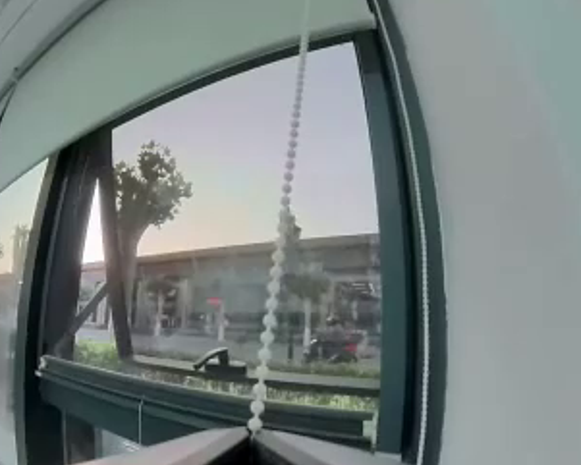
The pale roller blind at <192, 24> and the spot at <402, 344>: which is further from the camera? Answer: The more distant is the pale roller blind at <192, 24>.
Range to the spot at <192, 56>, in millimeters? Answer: It's about 518 mm away.
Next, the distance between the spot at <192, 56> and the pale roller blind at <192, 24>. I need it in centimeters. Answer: approx 12.4 cm
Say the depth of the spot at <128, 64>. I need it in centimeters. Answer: 60.5 cm.
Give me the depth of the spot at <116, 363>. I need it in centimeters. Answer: Roughly 49.6 cm.
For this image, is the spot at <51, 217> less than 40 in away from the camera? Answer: Yes.
